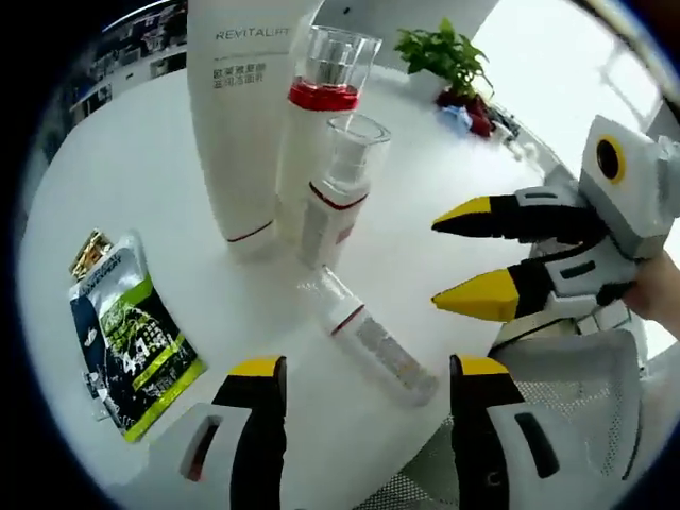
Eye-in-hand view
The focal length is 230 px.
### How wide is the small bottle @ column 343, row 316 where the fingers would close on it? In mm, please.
Looks like 33 mm.

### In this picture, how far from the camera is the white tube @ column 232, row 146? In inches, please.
The depth is 3.2 in.

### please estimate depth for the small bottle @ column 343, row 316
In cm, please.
Somewhere near 17.0 cm.

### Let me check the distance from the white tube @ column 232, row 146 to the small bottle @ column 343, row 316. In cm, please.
Best guess: 13.8 cm.

